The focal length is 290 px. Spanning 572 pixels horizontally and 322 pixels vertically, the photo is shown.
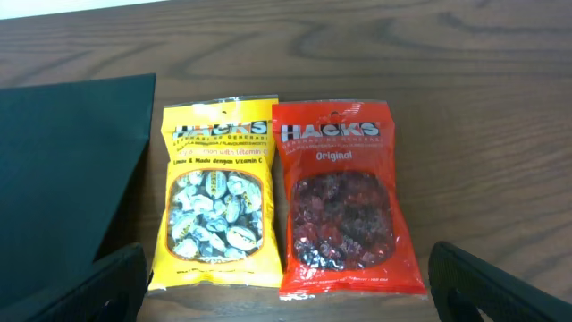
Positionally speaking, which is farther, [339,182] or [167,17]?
[167,17]

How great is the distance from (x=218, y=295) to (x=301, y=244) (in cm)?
8.8

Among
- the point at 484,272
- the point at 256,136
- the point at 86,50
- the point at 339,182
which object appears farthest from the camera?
the point at 86,50

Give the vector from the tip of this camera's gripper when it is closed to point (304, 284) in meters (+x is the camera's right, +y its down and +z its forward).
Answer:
(0.016, 0.062, 0.129)

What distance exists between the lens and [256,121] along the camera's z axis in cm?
27.8

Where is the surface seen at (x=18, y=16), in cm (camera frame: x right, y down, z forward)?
(-34.0, -18.4, 37.0)

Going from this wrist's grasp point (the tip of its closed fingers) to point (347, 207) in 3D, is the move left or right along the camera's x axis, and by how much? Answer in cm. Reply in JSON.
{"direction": "right", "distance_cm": 5.2}

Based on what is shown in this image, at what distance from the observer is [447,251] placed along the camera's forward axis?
3.40 inches

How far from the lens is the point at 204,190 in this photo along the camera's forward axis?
0.247m

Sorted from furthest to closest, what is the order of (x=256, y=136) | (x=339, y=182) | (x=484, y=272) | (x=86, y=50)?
(x=86, y=50) → (x=256, y=136) → (x=339, y=182) → (x=484, y=272)

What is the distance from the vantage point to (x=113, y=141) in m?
0.299

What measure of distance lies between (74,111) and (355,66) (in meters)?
0.309

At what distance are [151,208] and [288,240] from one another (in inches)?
5.43

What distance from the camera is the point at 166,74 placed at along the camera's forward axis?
32.3 centimetres

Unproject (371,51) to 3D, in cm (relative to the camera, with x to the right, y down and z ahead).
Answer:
(9.5, -11.7, 31.2)

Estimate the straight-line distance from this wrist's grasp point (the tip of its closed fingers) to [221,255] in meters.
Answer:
0.154

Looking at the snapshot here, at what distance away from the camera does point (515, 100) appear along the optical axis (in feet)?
0.925

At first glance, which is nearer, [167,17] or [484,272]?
[484,272]

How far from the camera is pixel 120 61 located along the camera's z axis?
33.4cm

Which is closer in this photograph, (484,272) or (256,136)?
(484,272)

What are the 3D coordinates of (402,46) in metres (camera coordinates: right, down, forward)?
(0.129, -0.123, 0.312)

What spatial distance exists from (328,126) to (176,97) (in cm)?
16.7

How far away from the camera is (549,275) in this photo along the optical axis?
0.233 metres

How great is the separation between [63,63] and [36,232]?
21.5 cm

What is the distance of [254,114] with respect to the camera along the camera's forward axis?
279mm

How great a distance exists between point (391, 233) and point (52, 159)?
0.332 m

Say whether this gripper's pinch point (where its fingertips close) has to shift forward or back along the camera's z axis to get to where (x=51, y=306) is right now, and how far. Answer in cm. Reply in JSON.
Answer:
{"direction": "back", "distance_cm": 3.4}
